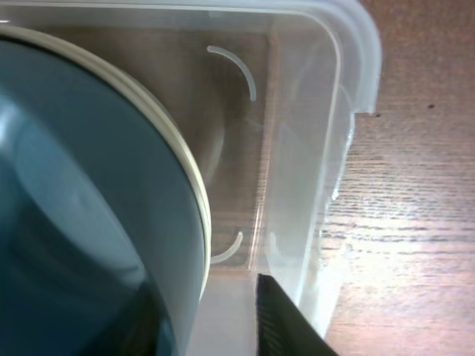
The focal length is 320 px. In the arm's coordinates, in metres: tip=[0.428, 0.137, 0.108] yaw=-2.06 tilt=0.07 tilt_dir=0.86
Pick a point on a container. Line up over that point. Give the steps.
Container: at (304, 44)
Going straight down, the gripper lands at: (212, 157)
Error right in the picture ≈ 0.048 m
Error up in the picture ≈ 0.067 m
Picture right, in the arm's axes = (cos(yaw), sin(yaw)) = (cos(-2.06), sin(-2.06)) = (-0.470, -0.883)
Picture up, in the arm's axes = (-sin(yaw), cos(yaw)) = (0.883, -0.470)
Move = error right × picture right + error up × picture up = 0.048 × (-0.470, -0.883) + 0.067 × (0.883, -0.470) = (0.037, -0.074) m
Goal = tip + move = (0.428, 0.137) + (0.037, -0.074) = (0.465, 0.063) m
Distance to move = √(0.037² + (-0.074)²) = 0.083 m
Lined up before moving (within 0.02 m)? 0.083 ≥ 0.02, so no
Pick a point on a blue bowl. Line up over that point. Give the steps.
Blue bowl: at (53, 233)
Going straight down, the gripper lands at: (212, 157)
Error right in the picture ≈ -0.098 m
Error up in the picture ≈ -0.045 m
Picture right, in the arm's axes = (cos(yaw), sin(yaw)) = (cos(-2.06), sin(-2.06)) = (-0.470, -0.883)
Picture up, in the arm's axes = (-sin(yaw), cos(yaw)) = (0.883, -0.470)
Move = error right × picture right + error up × picture up = -0.098 × (-0.470, -0.883) + (-0.045) × (0.883, -0.470) = (0.006, 0.108) m
Goal = tip + move = (0.428, 0.137) + (0.006, 0.108) = (0.434, 0.245) m
Distance to move = √(0.006² + 0.108²) = 0.108 m
Lined up before moving (within 0.02 m)? 0.108 ≥ 0.02, so no
